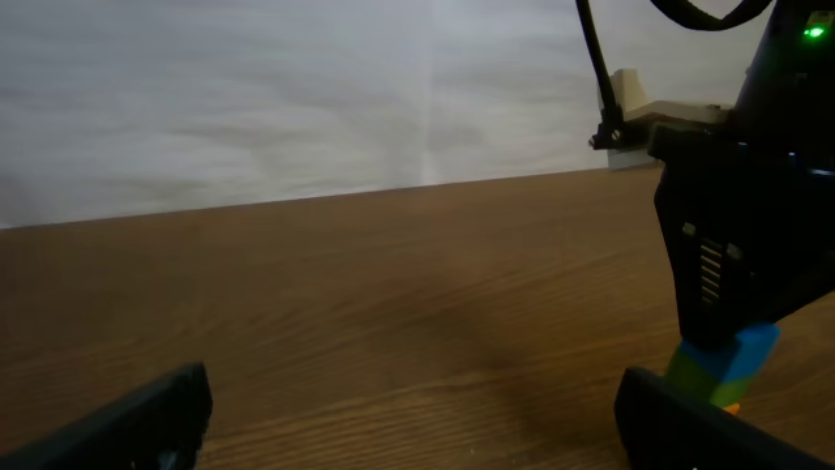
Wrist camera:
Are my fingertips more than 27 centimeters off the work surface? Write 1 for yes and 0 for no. 0
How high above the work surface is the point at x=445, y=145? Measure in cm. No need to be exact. 7 centimeters
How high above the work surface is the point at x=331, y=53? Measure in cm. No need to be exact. 20 centimeters
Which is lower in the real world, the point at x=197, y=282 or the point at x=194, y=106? The point at x=197, y=282
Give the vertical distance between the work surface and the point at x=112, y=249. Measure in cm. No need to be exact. 0 centimeters
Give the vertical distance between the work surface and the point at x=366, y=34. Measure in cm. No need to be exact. 23 centimeters
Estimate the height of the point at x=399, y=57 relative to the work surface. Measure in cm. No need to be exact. 20 centimeters
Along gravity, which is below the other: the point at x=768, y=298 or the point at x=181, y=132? The point at x=181, y=132
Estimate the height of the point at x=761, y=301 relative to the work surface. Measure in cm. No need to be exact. 16 centimeters
